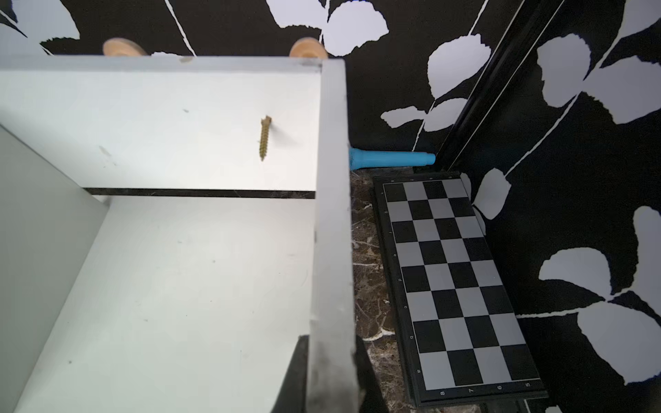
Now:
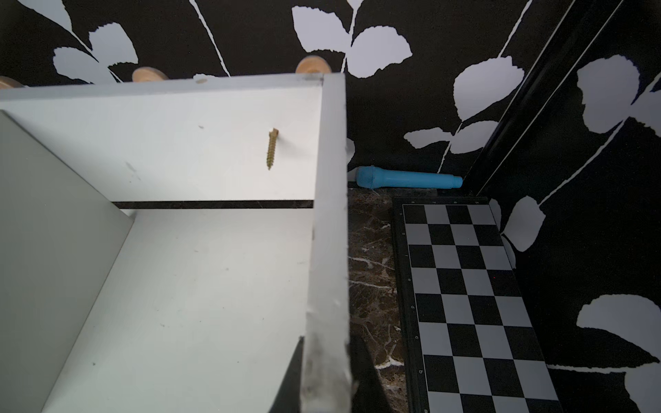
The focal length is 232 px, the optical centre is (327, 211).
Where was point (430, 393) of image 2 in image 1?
[421, 355]
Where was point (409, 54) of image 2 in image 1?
[386, 31]
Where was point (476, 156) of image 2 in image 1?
[447, 132]
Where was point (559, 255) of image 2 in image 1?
[523, 219]
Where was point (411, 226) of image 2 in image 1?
[392, 204]
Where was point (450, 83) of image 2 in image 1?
[424, 61]
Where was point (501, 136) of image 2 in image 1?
[470, 112]
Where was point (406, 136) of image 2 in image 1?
[383, 116]
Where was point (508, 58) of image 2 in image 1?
[477, 36]
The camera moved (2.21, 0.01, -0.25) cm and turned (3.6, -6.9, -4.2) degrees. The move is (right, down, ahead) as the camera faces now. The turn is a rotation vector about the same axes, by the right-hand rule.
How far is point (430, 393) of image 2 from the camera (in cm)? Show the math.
Match in image 1: (421, 355)
Lens distortion: small, but non-square pixels can throw off triangulation
Depth ≈ 30.2 cm
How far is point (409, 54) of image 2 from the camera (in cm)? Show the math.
Match in image 1: (386, 31)
Lens distortion: small, but non-square pixels can throw off triangulation
Depth ≈ 32.5 cm
